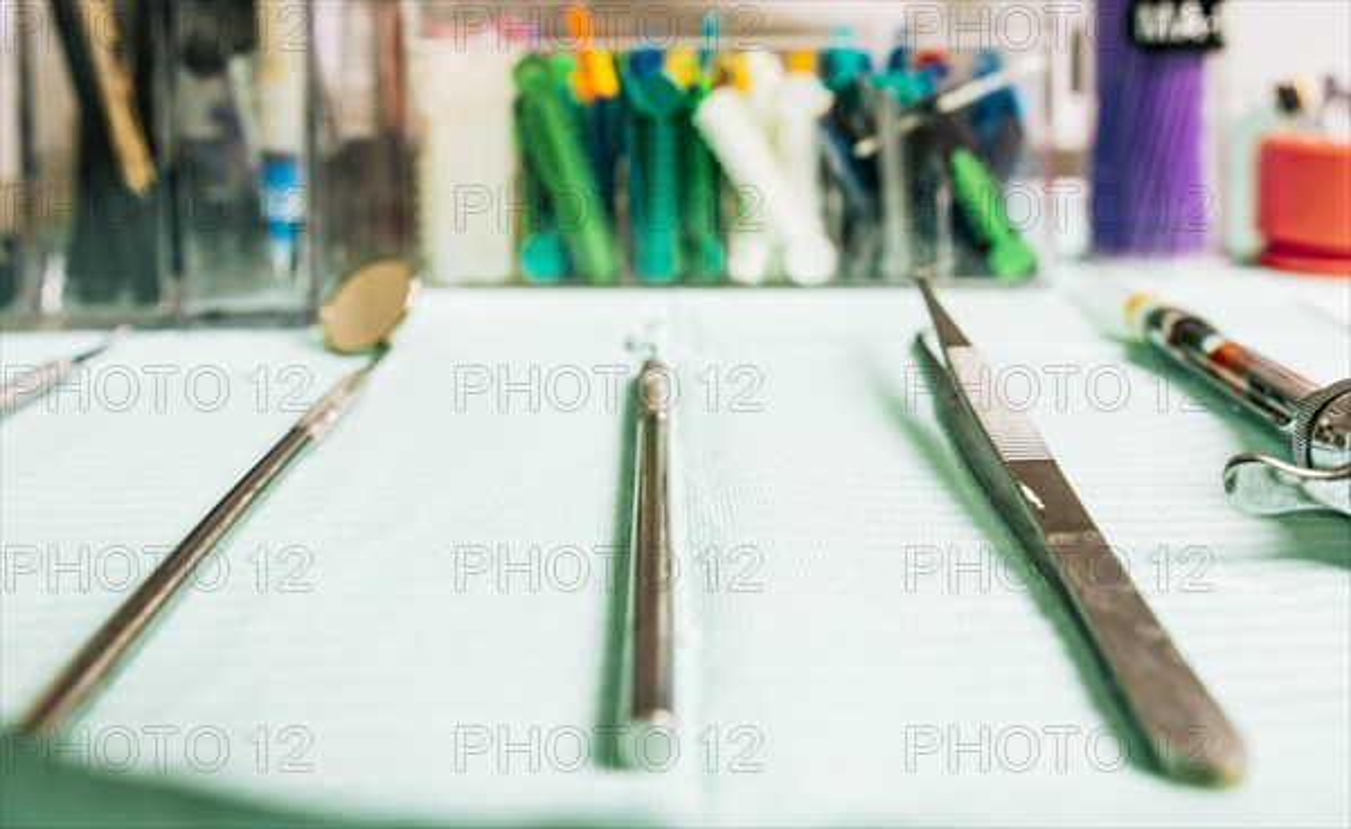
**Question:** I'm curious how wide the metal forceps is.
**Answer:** 1.1 cm

